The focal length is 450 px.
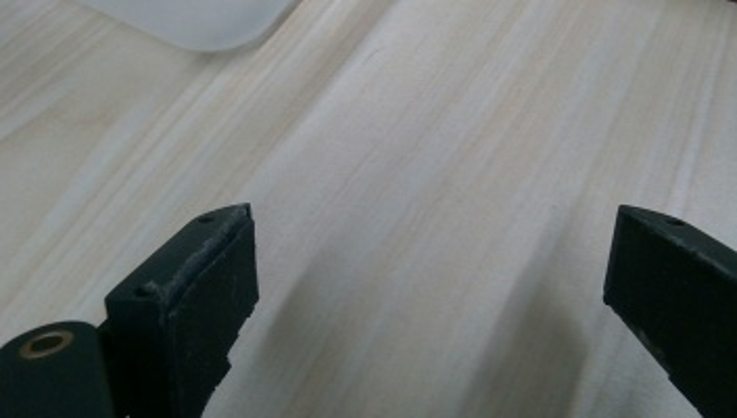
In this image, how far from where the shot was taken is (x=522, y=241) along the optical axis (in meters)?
0.120

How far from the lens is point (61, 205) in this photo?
5.21 inches

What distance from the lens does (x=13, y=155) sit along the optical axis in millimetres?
140

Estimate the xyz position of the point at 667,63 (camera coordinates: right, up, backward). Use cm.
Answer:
(9.7, 4.7, -14.0)

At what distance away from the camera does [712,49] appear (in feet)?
0.465

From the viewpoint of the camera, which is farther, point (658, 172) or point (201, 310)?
point (658, 172)

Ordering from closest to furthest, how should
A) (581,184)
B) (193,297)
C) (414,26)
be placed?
1. (193,297)
2. (581,184)
3. (414,26)

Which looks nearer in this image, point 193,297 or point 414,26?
point 193,297

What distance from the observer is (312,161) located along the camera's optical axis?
133 mm

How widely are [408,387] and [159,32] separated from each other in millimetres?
139

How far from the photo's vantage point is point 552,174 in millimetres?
127

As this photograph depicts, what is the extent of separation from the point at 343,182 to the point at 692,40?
0.412ft

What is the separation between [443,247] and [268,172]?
5.5 centimetres

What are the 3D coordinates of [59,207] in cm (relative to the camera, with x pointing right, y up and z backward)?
(-8.8, 0.0, -13.2)

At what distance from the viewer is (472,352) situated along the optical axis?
0.361ft

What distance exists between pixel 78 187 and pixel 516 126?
0.130 m

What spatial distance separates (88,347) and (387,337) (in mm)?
68

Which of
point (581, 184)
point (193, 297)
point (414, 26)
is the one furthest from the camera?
point (414, 26)

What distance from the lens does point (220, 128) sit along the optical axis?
14.0cm

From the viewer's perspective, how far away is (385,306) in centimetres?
11.6

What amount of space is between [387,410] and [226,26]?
13.1 cm

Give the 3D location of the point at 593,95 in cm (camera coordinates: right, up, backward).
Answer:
(7.1, 3.6, -13.7)

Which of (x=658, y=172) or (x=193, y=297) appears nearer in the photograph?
(x=193, y=297)
